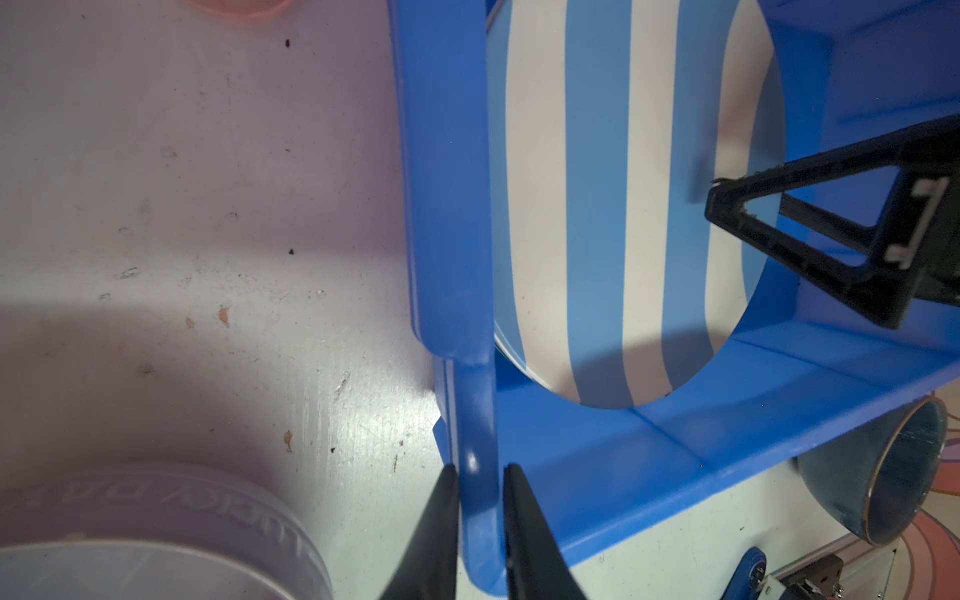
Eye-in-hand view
Would moving the gripper 7 centimeters in its pointing direction leave it still before the grey-blue cup at (868, 473)? (yes/no)

yes

Would moving the gripper 16 centimeters in its pointing direction leave it still before the blue-and-white striped plate at (638, 92)? (yes/no)

no

In the wrist view, how should the gripper be shifted to sit in line with the blue-and-white striped plate at (638, 92) (centimeters)?

Move 7.2 centimeters right and 9.6 centimeters up.

how far sideways is the grey-blue cup at (868, 473) from the tool tip
Answer in centimeters.

Looks like 32.6 centimeters right.

